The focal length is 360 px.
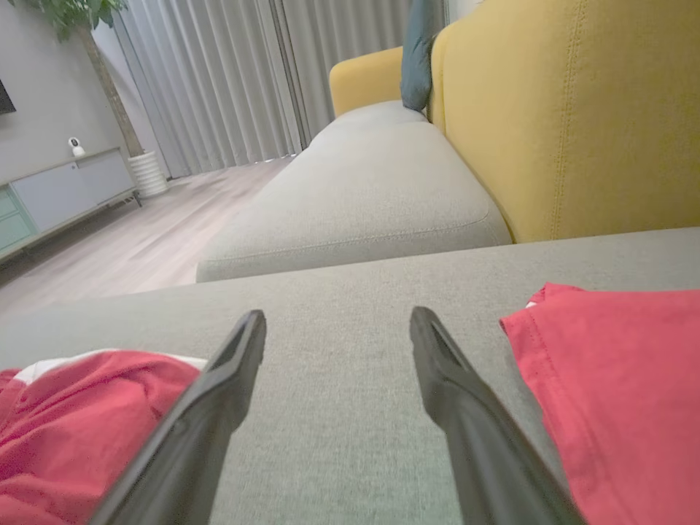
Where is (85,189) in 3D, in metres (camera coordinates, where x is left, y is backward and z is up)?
(1.858, -2.456, 0.514)

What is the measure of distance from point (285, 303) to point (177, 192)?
332.2cm

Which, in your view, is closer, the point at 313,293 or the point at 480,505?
the point at 480,505

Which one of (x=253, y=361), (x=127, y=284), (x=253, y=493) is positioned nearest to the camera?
(x=253, y=361)

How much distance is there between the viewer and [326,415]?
212 mm

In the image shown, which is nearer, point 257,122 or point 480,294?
point 480,294

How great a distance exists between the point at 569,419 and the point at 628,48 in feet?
1.380

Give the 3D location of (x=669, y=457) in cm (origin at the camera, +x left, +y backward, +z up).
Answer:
(-12.6, -13.5, -7.6)

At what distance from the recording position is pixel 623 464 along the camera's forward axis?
0.137 m

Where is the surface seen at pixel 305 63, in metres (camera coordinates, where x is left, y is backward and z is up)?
(0.411, -3.438, 1.840)

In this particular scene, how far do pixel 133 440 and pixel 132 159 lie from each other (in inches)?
138.41

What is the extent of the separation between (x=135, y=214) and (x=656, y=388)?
10.604ft

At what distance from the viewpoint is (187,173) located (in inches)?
157.29

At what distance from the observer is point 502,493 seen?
0.185ft

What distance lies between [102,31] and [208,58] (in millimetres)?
953

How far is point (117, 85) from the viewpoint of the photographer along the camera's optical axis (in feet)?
10.924

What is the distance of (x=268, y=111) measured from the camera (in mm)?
3628

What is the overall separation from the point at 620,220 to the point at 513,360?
1.177 ft

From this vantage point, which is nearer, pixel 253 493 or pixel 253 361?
pixel 253 361

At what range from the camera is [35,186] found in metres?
2.086

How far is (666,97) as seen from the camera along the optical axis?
401mm

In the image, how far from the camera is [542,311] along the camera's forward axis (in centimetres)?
21.4

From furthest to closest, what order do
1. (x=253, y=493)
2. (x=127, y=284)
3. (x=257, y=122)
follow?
(x=257, y=122) > (x=127, y=284) > (x=253, y=493)
